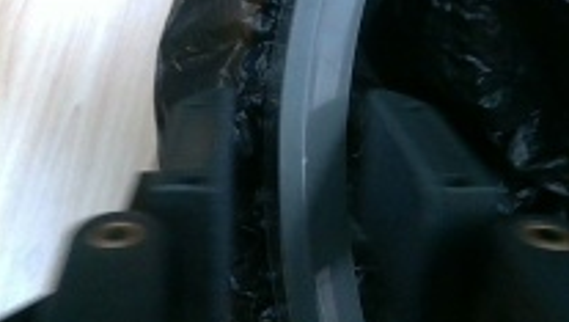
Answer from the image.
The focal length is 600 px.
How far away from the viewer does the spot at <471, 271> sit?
Roughly 82 mm
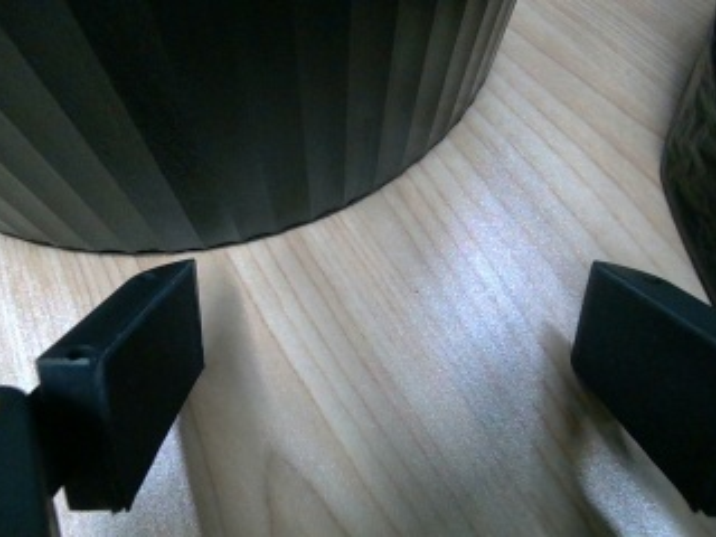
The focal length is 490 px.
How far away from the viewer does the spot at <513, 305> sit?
Roughly 110 mm
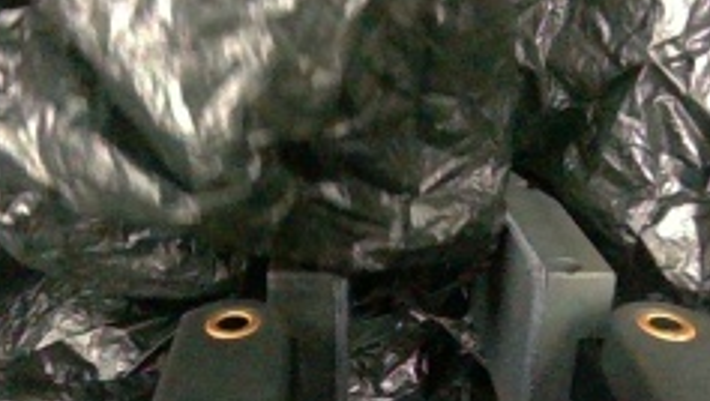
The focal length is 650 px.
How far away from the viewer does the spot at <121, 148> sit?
Roughly 83 mm
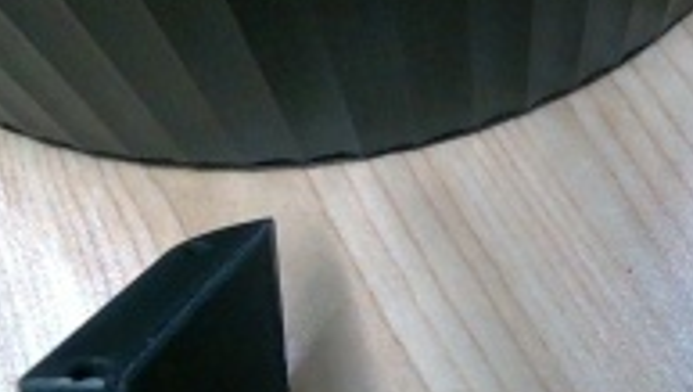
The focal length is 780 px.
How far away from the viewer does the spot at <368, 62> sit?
Roughly 102 mm
